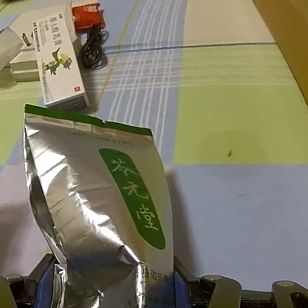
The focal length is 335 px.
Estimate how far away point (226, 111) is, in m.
0.263
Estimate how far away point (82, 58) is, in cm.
35.3
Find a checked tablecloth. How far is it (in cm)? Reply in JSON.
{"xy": [223, 97], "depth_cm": 27.4}
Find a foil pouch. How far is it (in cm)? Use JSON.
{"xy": [98, 212], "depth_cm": 11.8}
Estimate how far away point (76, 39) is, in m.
0.362
